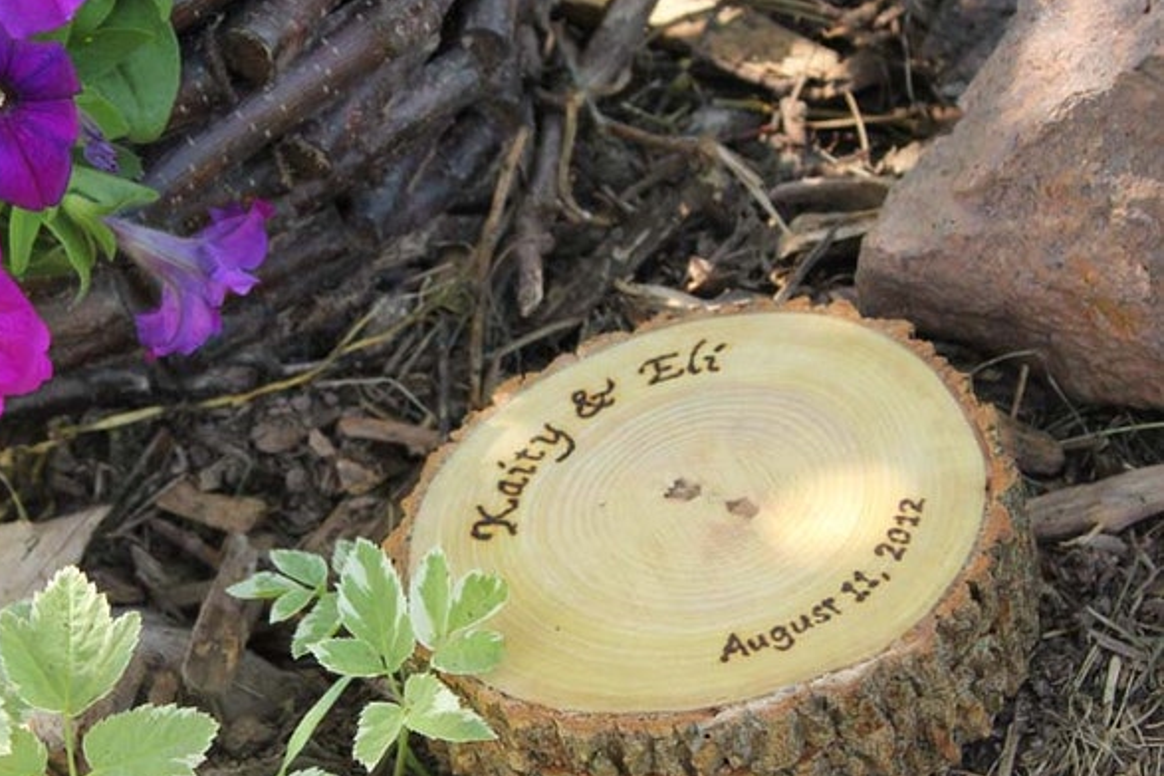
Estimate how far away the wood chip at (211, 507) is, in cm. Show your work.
Edge pixels: (157, 494), (261, 520)
True size ~ 3.7 cm
Size in the image = sqrt((261 - 157)**2 + (520 - 494)**2) = 107 px
Focal length ~ 3420 px
Depth = focal length * true size / size in the image = 3420 * 3.7 / 107 = 118.3 cm
